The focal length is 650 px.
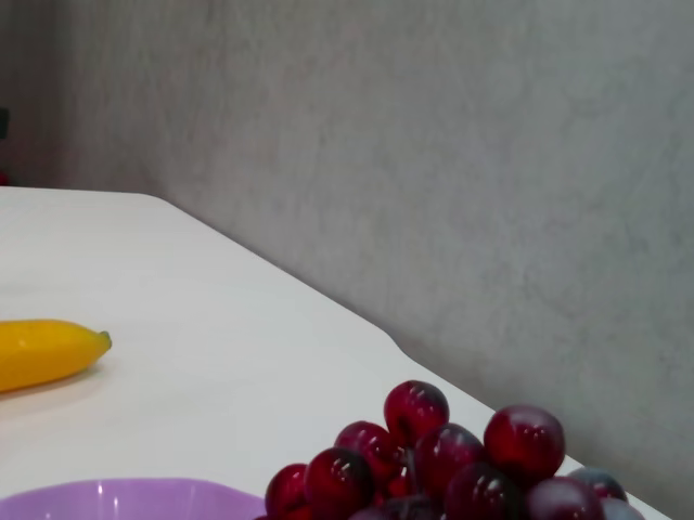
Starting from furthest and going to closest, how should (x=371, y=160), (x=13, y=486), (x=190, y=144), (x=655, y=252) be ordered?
(x=190, y=144) > (x=371, y=160) > (x=655, y=252) > (x=13, y=486)

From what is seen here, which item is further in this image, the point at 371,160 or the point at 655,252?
the point at 371,160

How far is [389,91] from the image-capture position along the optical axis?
633 millimetres

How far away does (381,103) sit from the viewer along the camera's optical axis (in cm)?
64.1

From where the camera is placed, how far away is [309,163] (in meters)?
0.704

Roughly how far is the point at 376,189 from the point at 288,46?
7.69 inches

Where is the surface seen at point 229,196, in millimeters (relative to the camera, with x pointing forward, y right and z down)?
(790, -150, -78)

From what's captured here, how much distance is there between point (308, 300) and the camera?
0.657m

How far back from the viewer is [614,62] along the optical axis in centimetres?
50.7

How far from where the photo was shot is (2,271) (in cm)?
54.8

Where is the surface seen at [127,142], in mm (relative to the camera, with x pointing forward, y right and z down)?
(920, -316, -166)

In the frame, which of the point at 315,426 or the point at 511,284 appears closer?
the point at 315,426

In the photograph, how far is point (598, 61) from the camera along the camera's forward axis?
0.514 metres

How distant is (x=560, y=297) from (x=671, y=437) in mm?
131

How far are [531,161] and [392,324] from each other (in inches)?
8.23

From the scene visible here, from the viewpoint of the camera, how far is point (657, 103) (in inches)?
19.28

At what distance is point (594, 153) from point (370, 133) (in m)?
0.222

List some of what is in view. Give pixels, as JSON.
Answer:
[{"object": "grapes", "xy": [444, 459]}]
